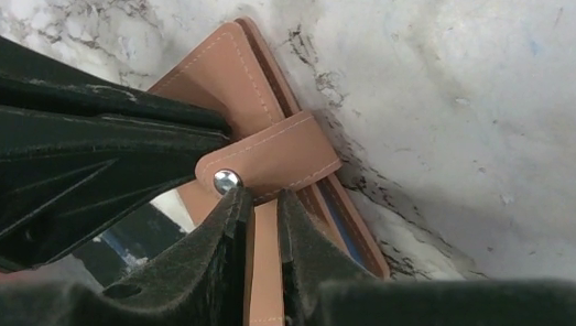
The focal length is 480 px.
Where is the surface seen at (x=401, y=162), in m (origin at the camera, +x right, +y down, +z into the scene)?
(0.034, 0.000, 0.145)

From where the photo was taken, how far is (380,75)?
5.44 inches

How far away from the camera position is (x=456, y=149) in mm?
131

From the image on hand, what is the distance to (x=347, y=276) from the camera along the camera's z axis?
0.080 meters

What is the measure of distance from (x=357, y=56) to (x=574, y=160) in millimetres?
63

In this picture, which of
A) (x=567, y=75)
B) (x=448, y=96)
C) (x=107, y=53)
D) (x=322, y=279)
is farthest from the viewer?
(x=107, y=53)

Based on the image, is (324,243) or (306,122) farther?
(306,122)

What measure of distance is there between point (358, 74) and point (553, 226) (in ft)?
0.217

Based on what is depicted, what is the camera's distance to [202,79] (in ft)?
0.554

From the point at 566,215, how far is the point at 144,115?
0.121 meters

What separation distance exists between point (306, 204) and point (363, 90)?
4.0cm

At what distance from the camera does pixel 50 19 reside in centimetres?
26.8

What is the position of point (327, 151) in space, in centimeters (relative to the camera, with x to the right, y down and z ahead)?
(1.2, -0.4, 15.1)

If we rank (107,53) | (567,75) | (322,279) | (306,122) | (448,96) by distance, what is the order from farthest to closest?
1. (107,53)
2. (306,122)
3. (448,96)
4. (567,75)
5. (322,279)

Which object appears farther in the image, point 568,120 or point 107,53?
point 107,53

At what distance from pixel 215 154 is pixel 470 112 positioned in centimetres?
7.6

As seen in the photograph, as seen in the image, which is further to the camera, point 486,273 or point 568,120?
point 486,273

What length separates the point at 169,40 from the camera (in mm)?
200

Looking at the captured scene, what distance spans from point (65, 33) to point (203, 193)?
14.7 cm

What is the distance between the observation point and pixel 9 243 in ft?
0.498

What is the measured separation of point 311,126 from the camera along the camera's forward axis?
149 millimetres

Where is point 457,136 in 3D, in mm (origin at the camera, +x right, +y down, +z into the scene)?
(46, -7, 130)

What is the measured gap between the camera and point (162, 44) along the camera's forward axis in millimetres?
204
